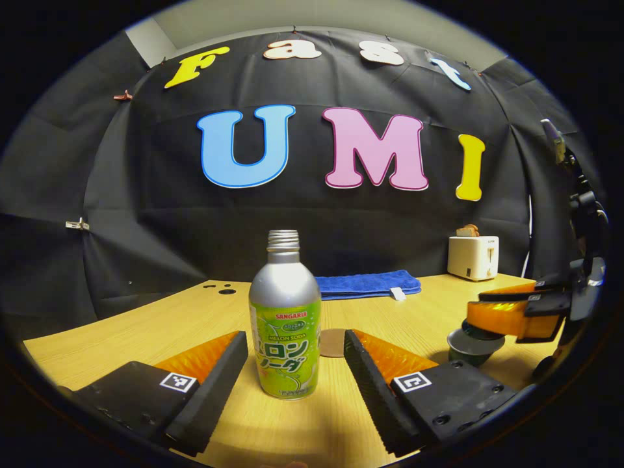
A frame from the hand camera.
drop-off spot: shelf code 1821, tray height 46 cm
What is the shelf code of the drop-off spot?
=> Shelf code 1821
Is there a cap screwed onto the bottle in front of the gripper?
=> No, its top is uncapped.
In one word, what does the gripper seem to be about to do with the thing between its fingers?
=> Grasping
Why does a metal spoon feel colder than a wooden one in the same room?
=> Metal conducts heat away from your hand faster than wood does.
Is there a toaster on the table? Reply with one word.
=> Yes
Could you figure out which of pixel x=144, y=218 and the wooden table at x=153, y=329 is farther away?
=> pixel x=144, y=218
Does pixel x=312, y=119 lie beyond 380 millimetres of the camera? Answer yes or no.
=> yes
